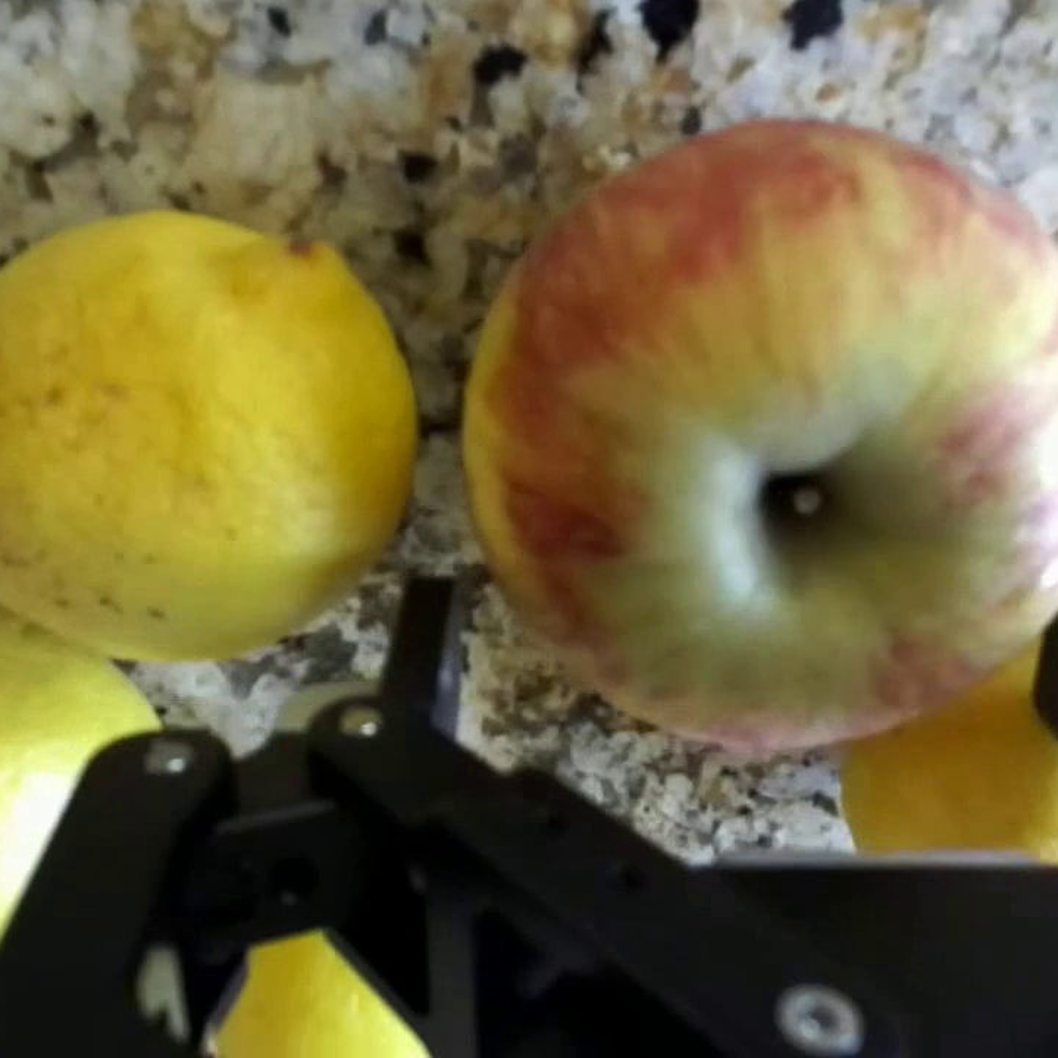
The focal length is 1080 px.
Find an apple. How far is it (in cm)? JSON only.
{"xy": [791, 440], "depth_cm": 12.2}
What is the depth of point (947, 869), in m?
0.10
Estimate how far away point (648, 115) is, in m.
0.17
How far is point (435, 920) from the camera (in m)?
0.10
